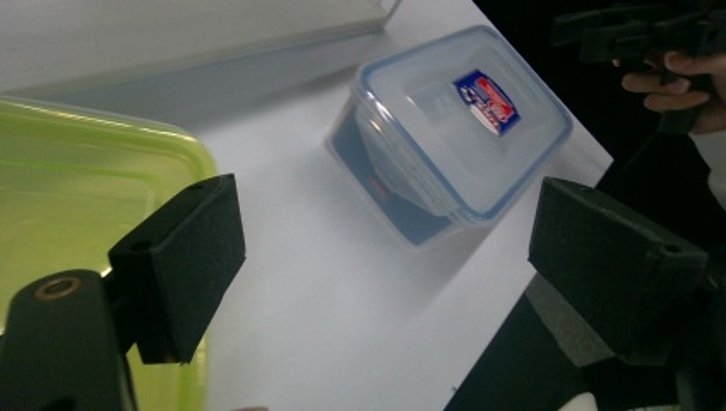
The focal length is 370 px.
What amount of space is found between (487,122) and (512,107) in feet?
0.137

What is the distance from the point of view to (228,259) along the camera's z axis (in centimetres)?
9.4

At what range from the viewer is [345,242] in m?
0.246

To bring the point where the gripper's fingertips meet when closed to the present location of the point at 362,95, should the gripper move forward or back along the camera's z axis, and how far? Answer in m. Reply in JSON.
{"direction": "forward", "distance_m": 0.109}

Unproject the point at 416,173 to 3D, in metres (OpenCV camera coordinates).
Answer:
(0.031, -0.019, 0.215)

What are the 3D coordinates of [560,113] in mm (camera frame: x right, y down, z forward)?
(169, -79, 316)

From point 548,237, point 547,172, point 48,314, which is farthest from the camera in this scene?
point 547,172

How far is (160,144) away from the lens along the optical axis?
16.7 centimetres

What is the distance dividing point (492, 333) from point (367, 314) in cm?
10.1

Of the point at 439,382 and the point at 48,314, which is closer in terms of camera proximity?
the point at 48,314

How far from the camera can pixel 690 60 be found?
0.283 meters

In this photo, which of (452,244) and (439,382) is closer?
(439,382)

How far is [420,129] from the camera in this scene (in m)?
0.221

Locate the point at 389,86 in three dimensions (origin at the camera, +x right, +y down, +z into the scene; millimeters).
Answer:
(16, -73, 226)

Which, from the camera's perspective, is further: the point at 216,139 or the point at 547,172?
the point at 547,172

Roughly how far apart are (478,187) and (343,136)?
94mm

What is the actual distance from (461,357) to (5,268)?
247 millimetres

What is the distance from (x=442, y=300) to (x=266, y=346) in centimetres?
12.5

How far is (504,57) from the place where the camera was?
0.313 metres

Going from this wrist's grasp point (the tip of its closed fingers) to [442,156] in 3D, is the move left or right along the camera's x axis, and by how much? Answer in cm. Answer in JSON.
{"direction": "right", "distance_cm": 4.2}

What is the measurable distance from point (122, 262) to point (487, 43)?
1.048ft

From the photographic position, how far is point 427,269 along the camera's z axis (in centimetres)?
26.7

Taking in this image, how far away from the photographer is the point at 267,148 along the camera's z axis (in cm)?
25.0

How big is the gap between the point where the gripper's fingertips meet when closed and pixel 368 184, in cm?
15.0

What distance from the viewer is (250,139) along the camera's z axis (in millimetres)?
247

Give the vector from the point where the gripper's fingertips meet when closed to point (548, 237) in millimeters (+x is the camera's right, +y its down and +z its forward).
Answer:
(44, 13, -10)

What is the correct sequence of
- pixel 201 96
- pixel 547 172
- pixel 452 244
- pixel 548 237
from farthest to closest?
pixel 547 172, pixel 452 244, pixel 201 96, pixel 548 237
